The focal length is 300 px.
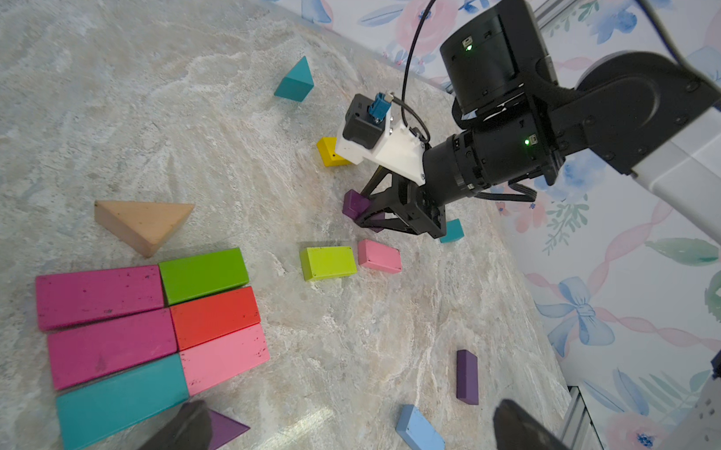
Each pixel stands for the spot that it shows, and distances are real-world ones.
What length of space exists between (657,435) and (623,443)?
6.2 centimetres

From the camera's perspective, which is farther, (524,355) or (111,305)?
(524,355)

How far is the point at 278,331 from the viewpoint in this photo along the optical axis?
0.258 m

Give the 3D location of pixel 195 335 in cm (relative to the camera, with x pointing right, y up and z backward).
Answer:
(-11.6, -7.3, -20.3)

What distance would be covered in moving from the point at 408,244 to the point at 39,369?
0.371 meters

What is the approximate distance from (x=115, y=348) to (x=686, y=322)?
82.7 cm

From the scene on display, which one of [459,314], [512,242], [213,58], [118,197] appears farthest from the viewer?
[512,242]

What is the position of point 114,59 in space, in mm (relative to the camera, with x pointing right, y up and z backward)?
(-205, 129, -251)

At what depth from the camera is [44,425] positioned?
0.503ft

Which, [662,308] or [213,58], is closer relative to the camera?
[213,58]

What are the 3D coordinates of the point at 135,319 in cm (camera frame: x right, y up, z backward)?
(-14.4, -5.7, -18.5)

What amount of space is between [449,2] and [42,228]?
0.641 metres

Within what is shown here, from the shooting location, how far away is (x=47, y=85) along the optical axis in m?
0.214

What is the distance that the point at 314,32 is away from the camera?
458mm

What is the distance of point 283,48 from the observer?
397mm

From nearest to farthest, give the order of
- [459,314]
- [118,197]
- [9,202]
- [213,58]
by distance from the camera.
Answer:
[9,202], [118,197], [213,58], [459,314]

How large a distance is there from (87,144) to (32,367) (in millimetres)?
142

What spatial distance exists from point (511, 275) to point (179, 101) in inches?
24.99

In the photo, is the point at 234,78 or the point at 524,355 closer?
the point at 234,78

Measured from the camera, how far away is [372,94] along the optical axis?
50.8 cm

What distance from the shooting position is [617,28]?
23.12 inches

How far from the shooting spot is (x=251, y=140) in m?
0.313

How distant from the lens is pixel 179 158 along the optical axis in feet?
0.841
